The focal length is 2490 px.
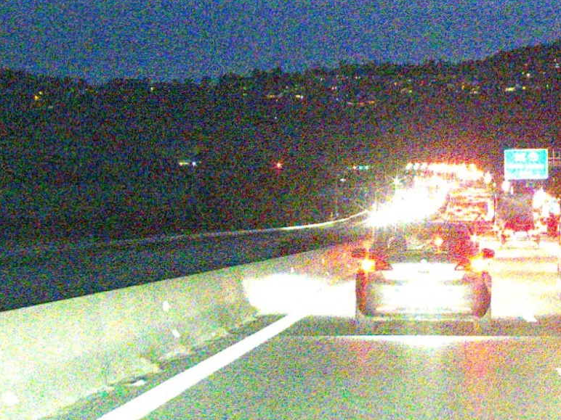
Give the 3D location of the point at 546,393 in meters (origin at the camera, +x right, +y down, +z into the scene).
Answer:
(2.26, 1.55, 21.05)

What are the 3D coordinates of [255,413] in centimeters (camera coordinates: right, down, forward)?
(-19, 154, 1899)

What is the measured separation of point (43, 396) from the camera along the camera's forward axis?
18180 mm

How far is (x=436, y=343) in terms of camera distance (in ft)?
94.8

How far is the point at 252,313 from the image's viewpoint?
3458 cm

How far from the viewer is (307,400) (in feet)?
65.8

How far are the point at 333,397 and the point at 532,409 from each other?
2.14 metres

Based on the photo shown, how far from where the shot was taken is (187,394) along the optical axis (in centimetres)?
2083

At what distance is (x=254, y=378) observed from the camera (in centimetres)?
2309

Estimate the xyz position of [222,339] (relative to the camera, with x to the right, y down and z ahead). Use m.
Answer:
(-0.69, 1.55, 29.96)

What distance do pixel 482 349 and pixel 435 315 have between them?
8.26 ft

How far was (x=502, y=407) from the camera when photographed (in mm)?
19702

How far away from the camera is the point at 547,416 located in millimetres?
18758

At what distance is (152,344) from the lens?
24.6m
